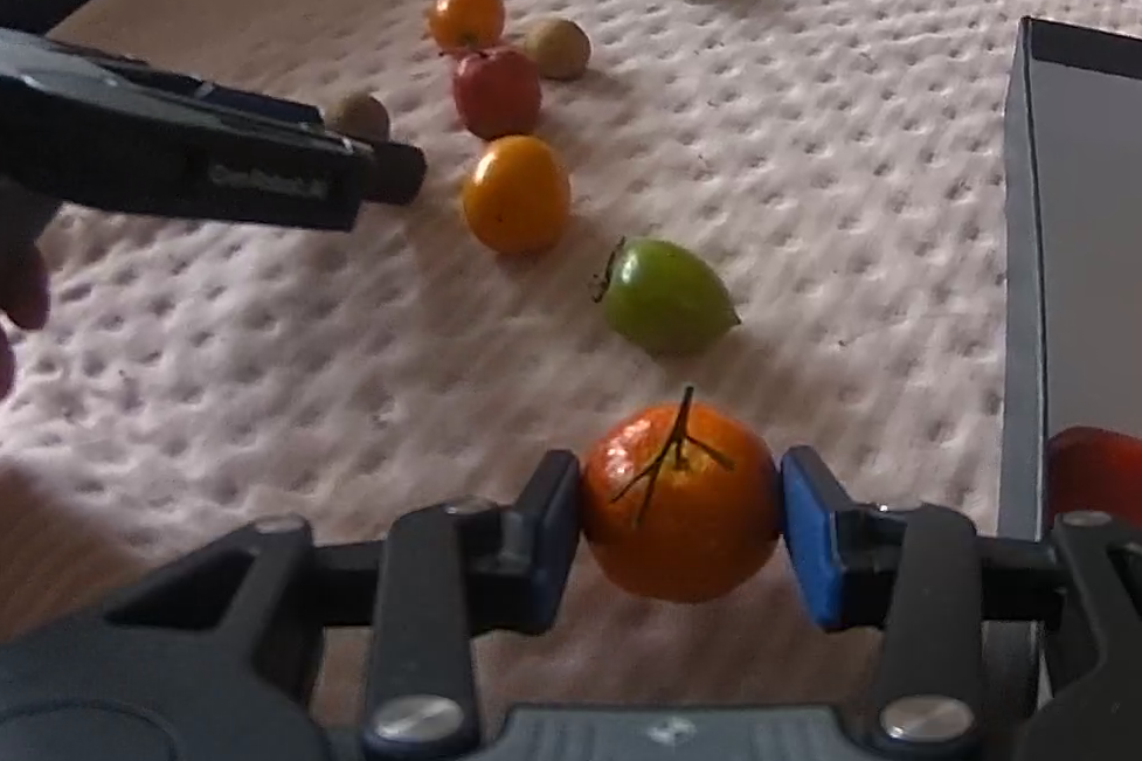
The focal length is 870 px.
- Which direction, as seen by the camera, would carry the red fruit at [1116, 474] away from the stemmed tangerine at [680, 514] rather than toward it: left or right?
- right
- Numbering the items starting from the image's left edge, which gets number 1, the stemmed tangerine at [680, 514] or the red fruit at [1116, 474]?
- the stemmed tangerine
